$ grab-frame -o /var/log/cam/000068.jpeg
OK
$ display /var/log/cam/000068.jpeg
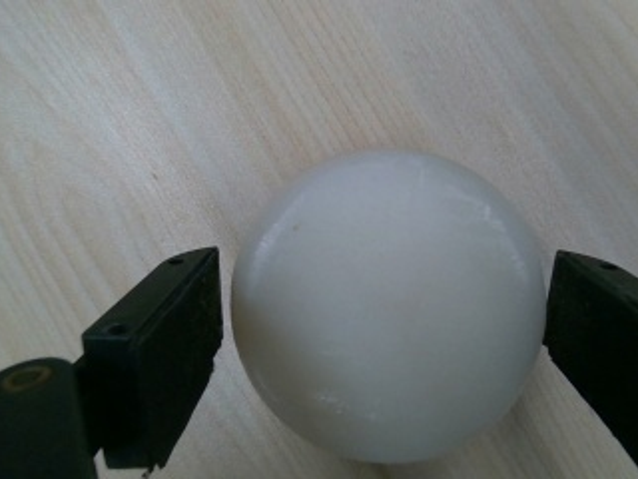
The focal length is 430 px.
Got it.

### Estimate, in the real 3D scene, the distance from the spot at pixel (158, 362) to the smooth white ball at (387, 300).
Around 4.2 centimeters.

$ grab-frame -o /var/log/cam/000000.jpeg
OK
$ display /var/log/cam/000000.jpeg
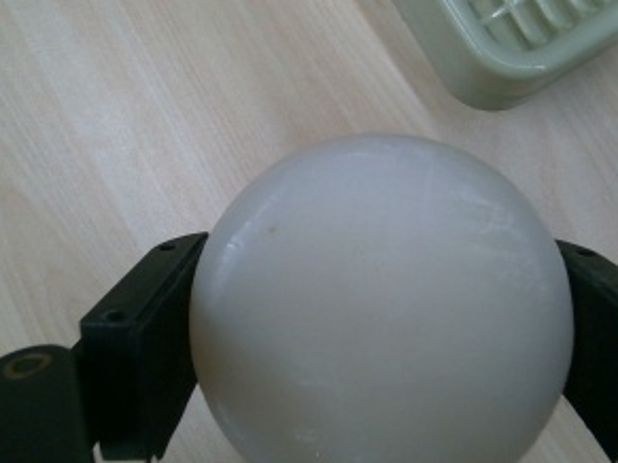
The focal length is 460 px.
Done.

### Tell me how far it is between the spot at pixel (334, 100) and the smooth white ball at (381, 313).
11.3 centimeters or so.

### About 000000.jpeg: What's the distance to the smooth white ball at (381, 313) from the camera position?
Depth: 7.2 centimeters.

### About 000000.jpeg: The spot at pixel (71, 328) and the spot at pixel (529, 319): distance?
They're about 17.0 centimeters apart.

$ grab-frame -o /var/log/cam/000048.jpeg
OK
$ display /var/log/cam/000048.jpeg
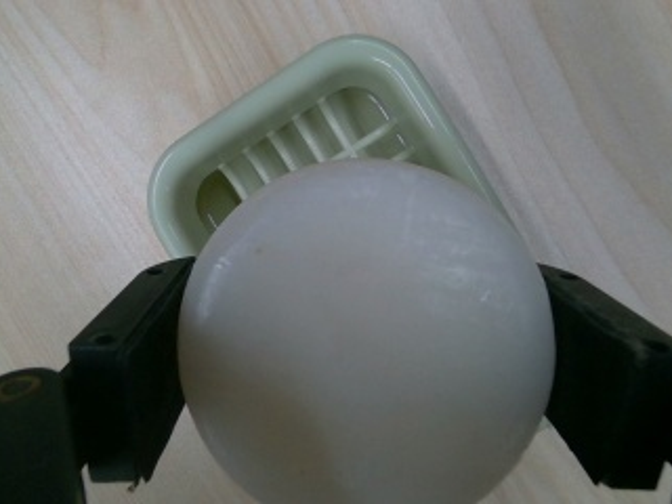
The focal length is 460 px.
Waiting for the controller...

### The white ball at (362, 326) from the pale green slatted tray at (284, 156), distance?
8.0 centimeters

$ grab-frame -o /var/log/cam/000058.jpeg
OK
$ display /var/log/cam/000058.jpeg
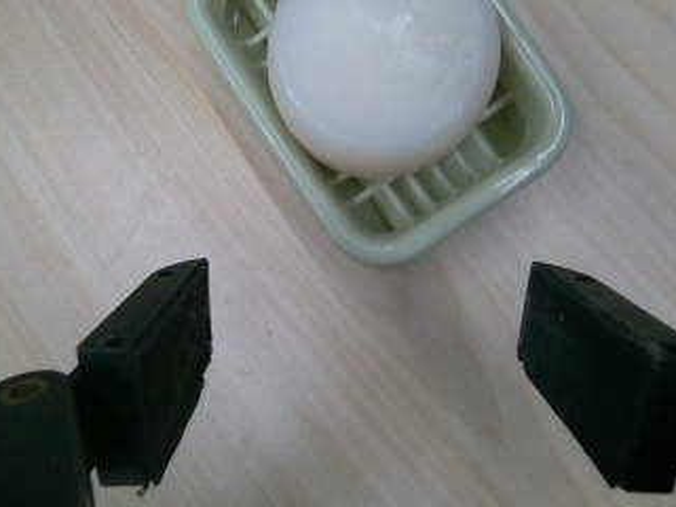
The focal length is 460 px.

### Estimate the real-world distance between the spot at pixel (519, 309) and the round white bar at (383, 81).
10.0 centimeters

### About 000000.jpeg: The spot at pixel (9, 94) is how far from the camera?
Maybe 18.0 centimeters.

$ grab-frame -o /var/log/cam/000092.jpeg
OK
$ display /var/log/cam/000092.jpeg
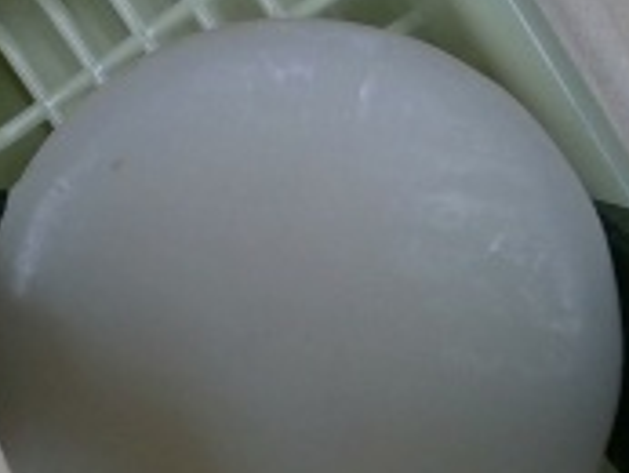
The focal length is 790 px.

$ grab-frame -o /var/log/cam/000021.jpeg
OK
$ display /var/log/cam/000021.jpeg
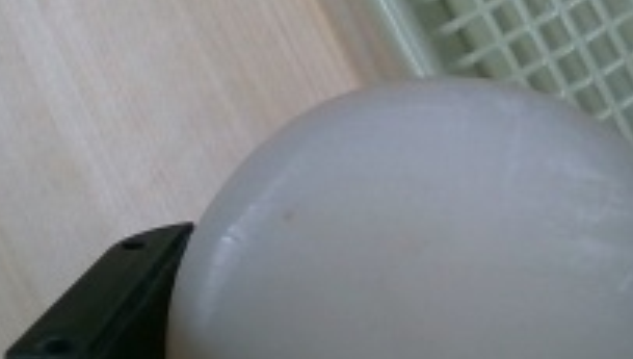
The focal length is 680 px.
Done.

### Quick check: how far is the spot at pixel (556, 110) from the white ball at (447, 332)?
Close to 2.8 centimeters.

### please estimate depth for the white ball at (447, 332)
Estimated at 7.0 centimeters.

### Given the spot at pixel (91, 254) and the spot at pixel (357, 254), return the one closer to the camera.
It's the spot at pixel (357, 254).

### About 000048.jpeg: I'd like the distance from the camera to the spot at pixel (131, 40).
15.1 centimeters from the camera.

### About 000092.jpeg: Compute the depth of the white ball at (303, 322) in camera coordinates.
7.5 centimeters.

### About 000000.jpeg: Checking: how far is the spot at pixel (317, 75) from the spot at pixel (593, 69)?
It comes to 9.7 centimeters.

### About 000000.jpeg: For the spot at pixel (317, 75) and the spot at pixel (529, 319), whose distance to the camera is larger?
The spot at pixel (317, 75) is the more distant one.

